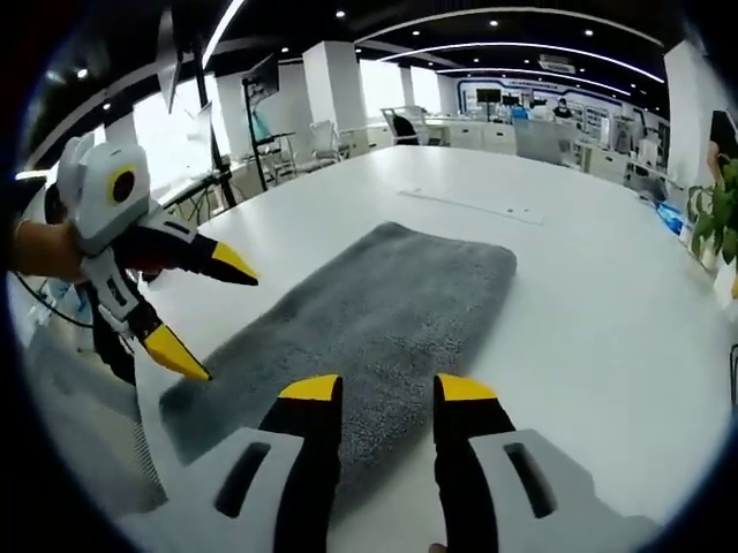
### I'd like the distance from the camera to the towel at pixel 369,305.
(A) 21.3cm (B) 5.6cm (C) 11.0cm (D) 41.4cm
(A) 21.3cm

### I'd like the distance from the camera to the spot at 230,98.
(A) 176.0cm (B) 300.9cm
(B) 300.9cm

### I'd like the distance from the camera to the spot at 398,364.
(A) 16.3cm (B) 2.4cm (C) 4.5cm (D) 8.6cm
(A) 16.3cm

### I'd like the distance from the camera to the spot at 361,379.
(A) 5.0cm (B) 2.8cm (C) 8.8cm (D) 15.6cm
(D) 15.6cm

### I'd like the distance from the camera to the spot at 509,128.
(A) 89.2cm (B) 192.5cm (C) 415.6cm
(B) 192.5cm

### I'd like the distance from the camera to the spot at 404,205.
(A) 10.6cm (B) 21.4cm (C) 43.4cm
(C) 43.4cm

